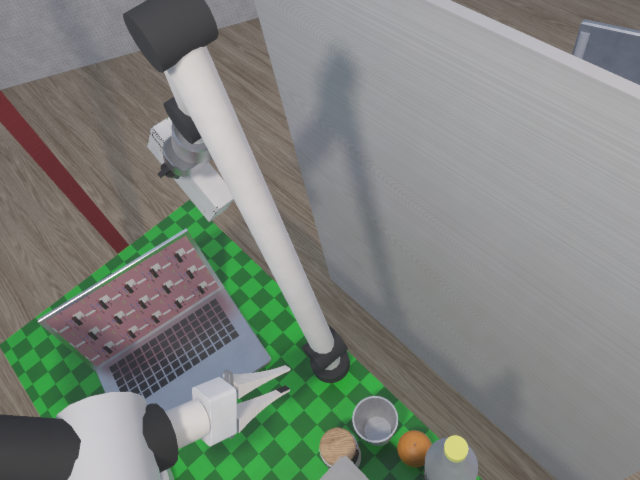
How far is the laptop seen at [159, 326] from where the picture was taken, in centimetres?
~117.9 cm.
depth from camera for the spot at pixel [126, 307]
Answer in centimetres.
~110.1 cm.
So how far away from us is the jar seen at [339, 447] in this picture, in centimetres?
~91.7 cm.
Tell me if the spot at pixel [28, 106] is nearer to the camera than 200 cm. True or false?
False.
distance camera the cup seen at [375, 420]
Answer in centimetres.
~102.0 cm.
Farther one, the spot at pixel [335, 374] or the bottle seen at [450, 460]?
The spot at pixel [335, 374].
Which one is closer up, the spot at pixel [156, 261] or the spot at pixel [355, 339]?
The spot at pixel [156, 261].
